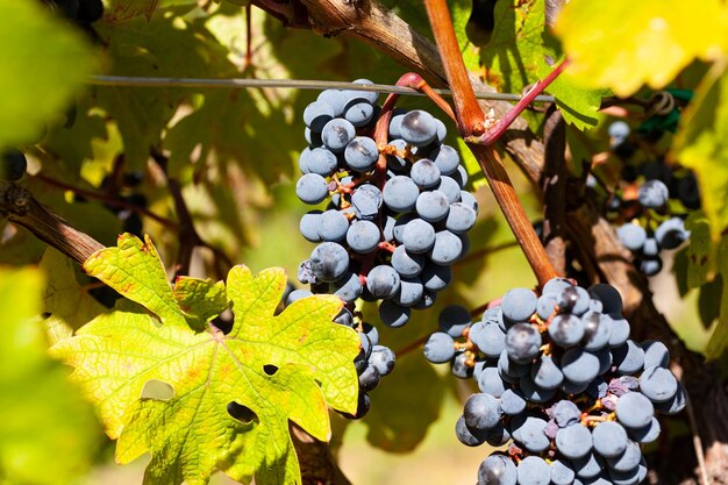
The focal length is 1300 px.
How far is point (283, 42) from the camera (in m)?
0.706
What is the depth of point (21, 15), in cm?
36.0
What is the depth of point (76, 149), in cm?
65.7
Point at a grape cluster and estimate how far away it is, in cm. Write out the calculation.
Location: (380, 214)
Opposite edges: (364, 412), (369, 81)
Apparent span = sqrt((369 - 364)^2 + (412 - 81)^2) = 331 px
True span: about 12.5 cm
Distance from the camera = focal length * true span / apparent span = 1300 * 12.5 / 331 = 49.1 cm
